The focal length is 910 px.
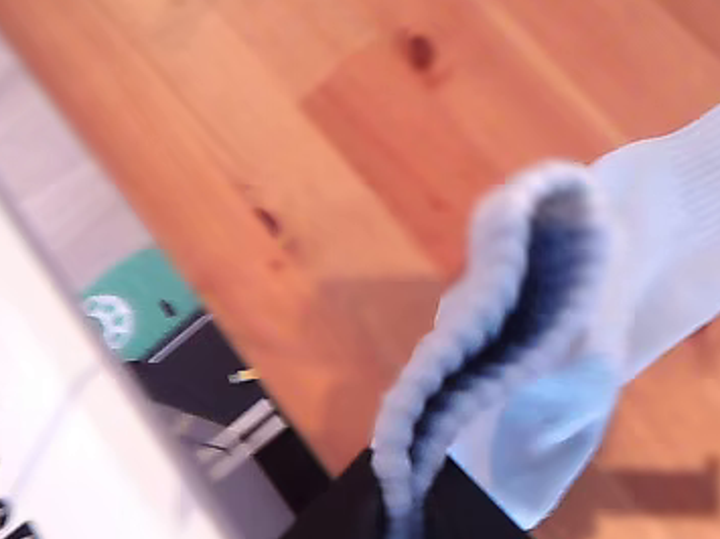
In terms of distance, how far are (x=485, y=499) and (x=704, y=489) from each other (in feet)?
0.839

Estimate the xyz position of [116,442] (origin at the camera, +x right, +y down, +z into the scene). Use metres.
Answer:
(-0.099, 0.071, 0.376)

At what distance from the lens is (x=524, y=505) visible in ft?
1.094

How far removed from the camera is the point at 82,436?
1.239ft

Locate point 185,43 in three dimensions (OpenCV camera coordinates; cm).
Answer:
(-8.0, -10.3, 42.5)

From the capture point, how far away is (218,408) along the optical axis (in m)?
0.388

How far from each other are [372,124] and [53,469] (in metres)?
0.194

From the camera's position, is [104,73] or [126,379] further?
[104,73]

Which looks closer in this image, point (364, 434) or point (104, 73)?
point (364, 434)

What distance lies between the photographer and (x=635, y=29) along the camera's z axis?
37.7 centimetres

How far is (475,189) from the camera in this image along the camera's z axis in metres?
0.379

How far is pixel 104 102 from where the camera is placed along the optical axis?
428mm

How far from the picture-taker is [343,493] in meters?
0.113

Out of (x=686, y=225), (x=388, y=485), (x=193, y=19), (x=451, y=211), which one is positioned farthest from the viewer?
(x=193, y=19)

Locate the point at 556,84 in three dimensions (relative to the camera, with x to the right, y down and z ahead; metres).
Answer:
(0.082, -0.077, 0.380)

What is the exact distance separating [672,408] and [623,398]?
1.8 centimetres

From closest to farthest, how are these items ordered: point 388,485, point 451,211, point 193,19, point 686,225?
point 388,485 → point 686,225 → point 451,211 → point 193,19

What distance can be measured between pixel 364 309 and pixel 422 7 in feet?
0.442

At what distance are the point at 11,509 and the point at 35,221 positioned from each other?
13.0 cm

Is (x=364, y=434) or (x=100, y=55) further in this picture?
(x=100, y=55)

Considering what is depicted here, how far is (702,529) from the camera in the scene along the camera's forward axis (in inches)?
13.08

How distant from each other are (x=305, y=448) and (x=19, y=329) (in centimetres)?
13.3

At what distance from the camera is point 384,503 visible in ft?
0.371
